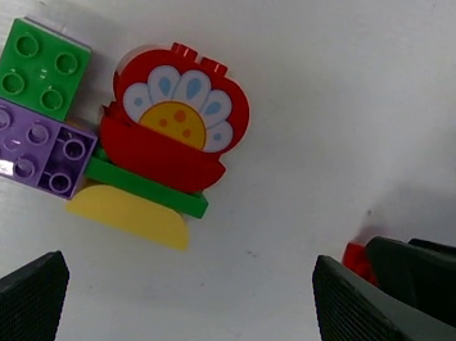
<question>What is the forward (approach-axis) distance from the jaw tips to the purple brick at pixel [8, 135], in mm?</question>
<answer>71 mm or so.</answer>
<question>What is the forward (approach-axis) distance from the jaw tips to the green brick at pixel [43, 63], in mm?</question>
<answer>89 mm or so.</answer>
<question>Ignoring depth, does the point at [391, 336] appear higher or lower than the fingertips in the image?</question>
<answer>The point at [391, 336] is lower in the image.</answer>
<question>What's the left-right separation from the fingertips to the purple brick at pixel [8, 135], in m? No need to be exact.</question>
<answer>Something like 0.08 m left.</answer>
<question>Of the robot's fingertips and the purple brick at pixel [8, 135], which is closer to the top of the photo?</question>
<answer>The purple brick at pixel [8, 135] is closer to the top edge than the robot's fingertips.</answer>
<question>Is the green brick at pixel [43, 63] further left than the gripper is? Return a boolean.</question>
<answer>true</answer>
